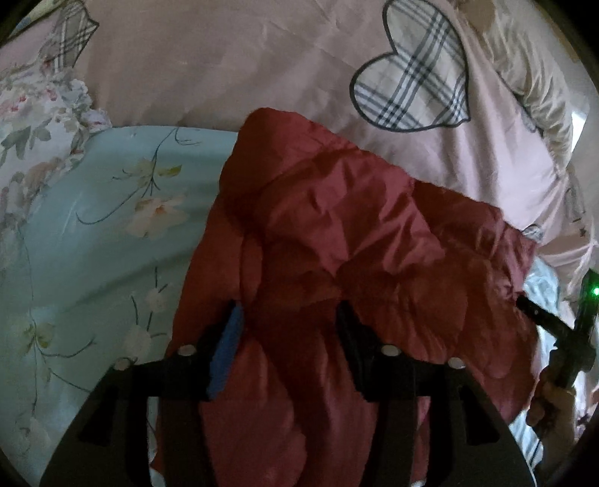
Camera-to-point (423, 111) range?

roughly 0.240m

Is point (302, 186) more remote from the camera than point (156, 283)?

no

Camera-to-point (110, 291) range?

roughly 0.158m

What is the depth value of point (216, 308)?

roughly 0.112m

